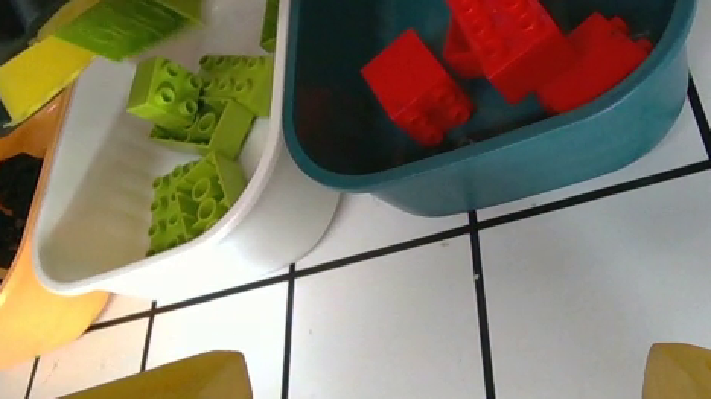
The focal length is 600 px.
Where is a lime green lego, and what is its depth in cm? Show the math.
Position in the image: (165, 92)
Edges: (156, 124), (176, 64)
Size in the image = √((176 - 156)² + (124 - 64)²) = 63 px
Real size ≈ 3.6 cm
Distance = focal length · real size / size in the image = 600 · 3.6 / 63 = 34.3 cm
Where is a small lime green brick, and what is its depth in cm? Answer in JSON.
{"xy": [219, 130], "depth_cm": 33.8}
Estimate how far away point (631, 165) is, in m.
0.24
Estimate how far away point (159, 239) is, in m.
0.34
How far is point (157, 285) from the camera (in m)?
0.29
